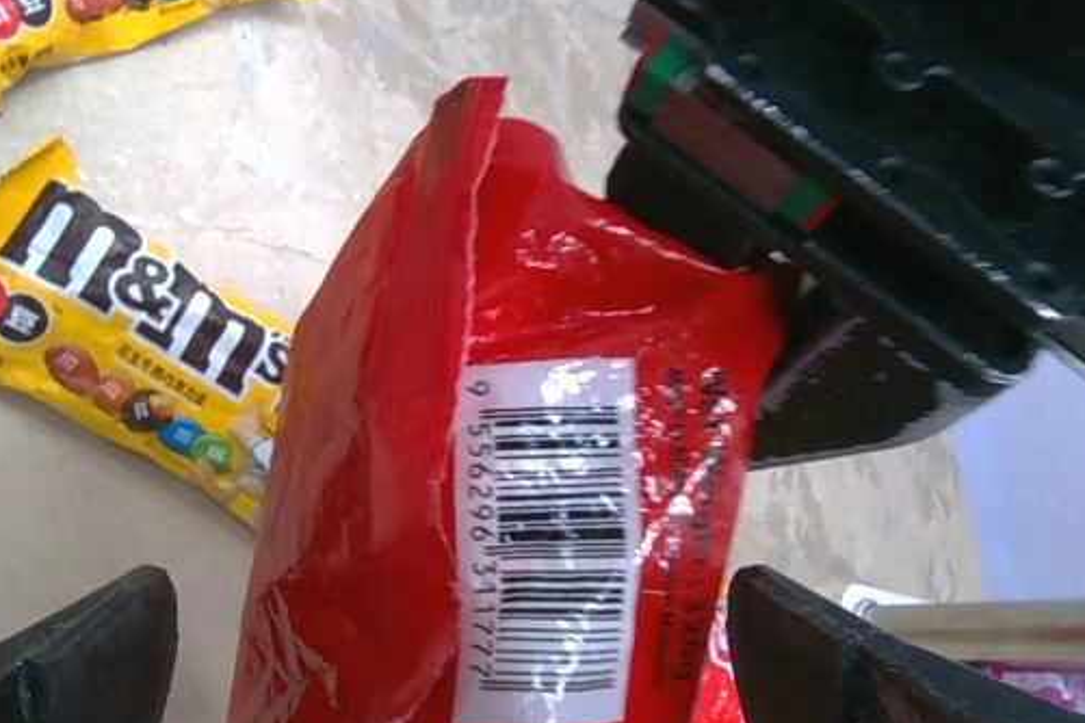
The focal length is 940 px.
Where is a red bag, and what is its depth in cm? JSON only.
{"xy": [536, 353], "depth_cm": 11.5}
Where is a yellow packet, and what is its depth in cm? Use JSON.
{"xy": [50, 299], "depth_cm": 23.2}
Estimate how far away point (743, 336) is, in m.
0.124
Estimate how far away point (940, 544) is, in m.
0.560
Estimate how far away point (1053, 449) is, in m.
0.576
